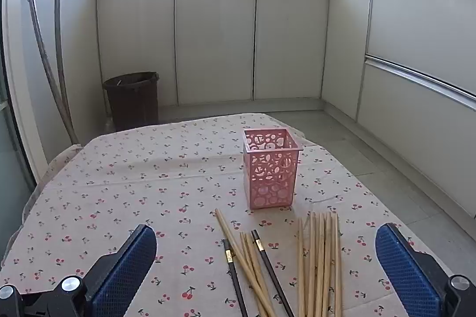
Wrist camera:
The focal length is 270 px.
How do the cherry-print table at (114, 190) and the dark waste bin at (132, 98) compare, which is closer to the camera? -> The cherry-print table, by the look of it.
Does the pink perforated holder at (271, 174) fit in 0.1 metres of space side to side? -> yes
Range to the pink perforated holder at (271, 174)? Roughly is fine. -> About 38 centimetres.
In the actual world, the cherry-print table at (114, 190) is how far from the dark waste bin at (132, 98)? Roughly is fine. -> About 70 centimetres apart.
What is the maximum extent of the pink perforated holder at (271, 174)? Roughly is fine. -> It's 12 centimetres long.
